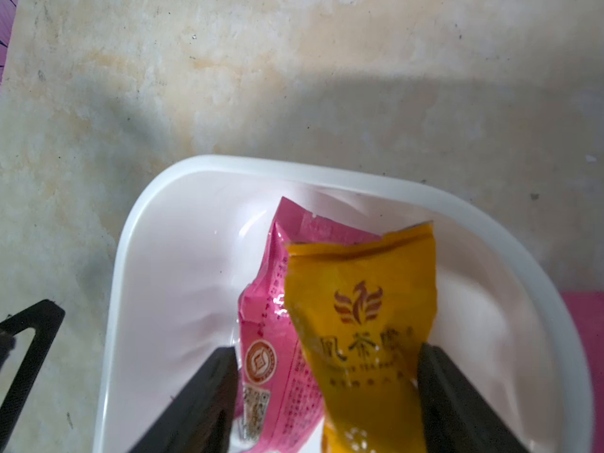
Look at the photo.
remaining end effector advance to the yellow tea bag at (x=358, y=291) ... 0.01 m
required lateral move for the yellow tea bag at (x=358, y=291) ... right
Vertical gripper aim correction toward the yellow tea bag at (x=358, y=291) (wrist cam) ... up
